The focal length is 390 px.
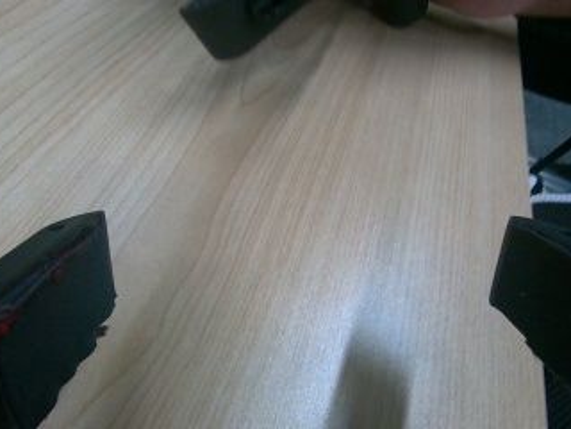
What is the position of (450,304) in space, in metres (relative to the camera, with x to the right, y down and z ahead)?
(0.055, 0.030, 0.133)

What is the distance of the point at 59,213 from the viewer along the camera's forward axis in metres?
0.12

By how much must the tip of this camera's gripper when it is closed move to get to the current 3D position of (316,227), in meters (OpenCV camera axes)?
(0.007, -0.003, 0.025)

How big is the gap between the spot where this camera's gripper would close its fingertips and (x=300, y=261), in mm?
18

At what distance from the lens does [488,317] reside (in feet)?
0.44

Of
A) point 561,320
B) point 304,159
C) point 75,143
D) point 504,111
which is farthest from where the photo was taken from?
point 504,111

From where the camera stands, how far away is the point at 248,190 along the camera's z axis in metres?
0.14

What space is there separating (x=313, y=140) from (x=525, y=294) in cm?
10.0

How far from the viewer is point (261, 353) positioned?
0.11m

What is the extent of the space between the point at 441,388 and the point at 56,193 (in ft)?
0.44

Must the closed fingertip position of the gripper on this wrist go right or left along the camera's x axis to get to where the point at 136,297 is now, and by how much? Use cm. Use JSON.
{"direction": "left", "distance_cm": 4.7}

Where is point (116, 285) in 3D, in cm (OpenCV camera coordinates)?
(-5.0, 2.1, 11.1)

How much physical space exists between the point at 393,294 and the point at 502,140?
111mm

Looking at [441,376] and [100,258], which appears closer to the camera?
[100,258]

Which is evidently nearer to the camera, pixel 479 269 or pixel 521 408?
pixel 521 408

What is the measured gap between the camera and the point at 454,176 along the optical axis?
0.17m

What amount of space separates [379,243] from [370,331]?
3.3cm

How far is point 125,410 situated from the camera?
9.4 centimetres

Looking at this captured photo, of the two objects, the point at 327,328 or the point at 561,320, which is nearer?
the point at 561,320

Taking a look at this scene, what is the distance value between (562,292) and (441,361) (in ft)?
0.18

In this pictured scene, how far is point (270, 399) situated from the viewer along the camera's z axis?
10.4 centimetres

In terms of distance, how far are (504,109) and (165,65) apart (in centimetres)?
17.1

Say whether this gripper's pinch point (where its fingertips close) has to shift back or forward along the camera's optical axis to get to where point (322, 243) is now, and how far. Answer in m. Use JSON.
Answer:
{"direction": "forward", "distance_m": 0.021}

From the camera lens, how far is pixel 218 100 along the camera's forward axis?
0.16 metres

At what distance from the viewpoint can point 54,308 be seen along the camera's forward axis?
2.47 inches

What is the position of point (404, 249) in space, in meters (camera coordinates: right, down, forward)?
(0.042, 0.013, 0.142)

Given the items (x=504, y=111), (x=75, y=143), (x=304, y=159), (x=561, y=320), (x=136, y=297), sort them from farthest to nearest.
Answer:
(x=504, y=111), (x=304, y=159), (x=75, y=143), (x=136, y=297), (x=561, y=320)
